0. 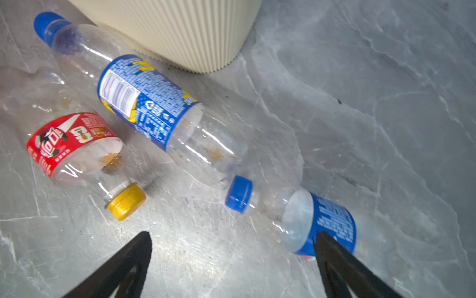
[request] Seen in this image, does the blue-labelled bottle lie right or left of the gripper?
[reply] left
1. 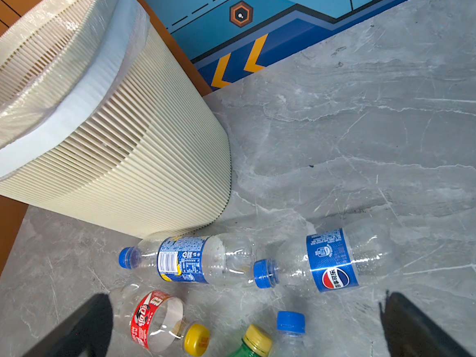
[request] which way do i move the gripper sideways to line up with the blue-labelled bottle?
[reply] right
